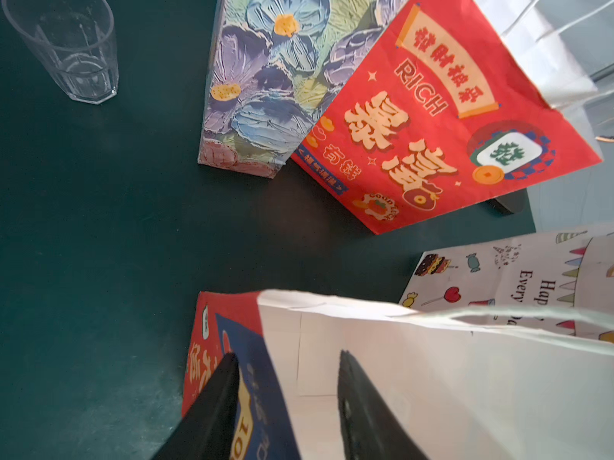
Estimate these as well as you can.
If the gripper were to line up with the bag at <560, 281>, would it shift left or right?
Right

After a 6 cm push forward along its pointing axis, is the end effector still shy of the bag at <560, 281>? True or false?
True

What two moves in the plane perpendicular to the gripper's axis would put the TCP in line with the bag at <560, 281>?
Right 28.2 cm; down 8.4 cm

